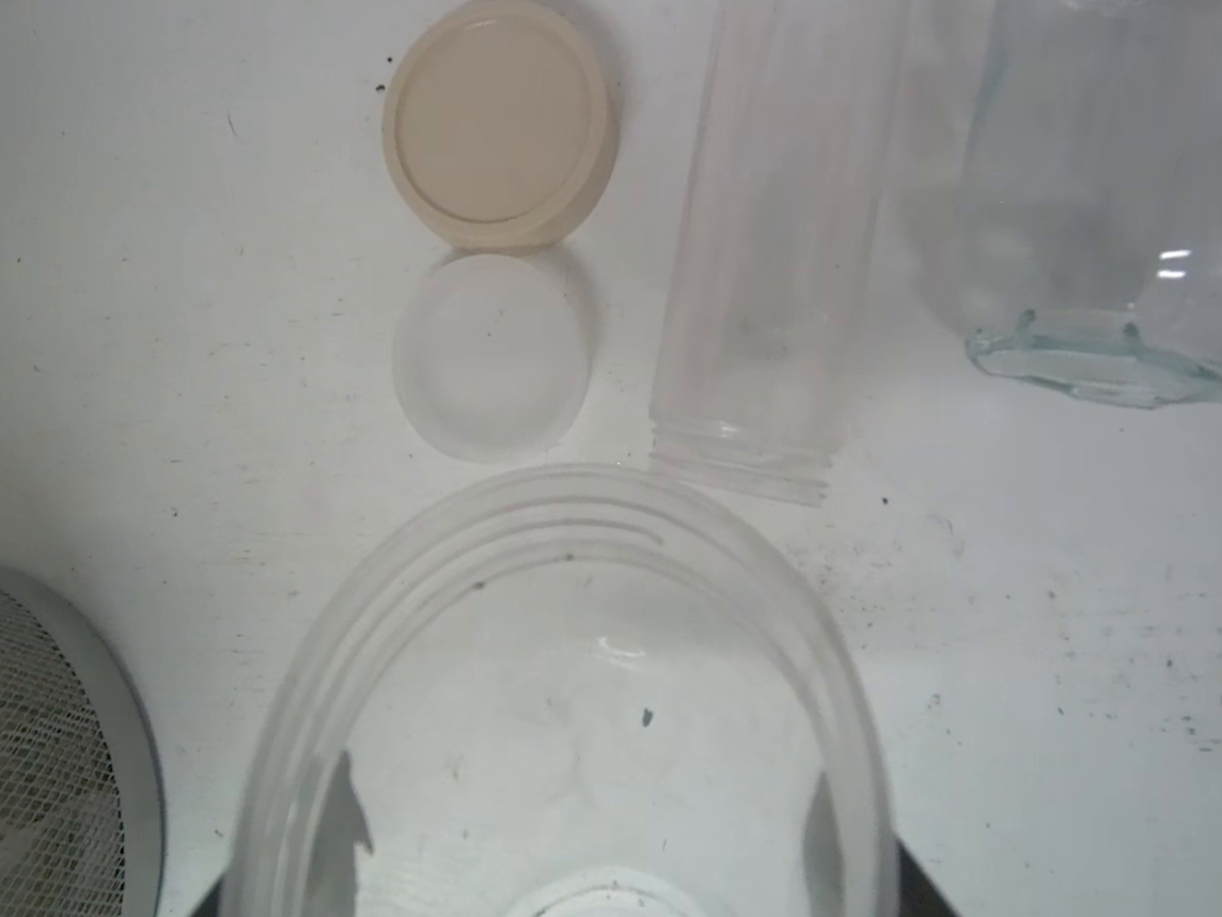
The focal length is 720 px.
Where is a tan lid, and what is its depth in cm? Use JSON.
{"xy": [502, 141], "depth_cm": 25.0}
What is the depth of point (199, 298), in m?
0.28
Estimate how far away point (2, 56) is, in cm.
30.4
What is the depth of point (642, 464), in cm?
24.2
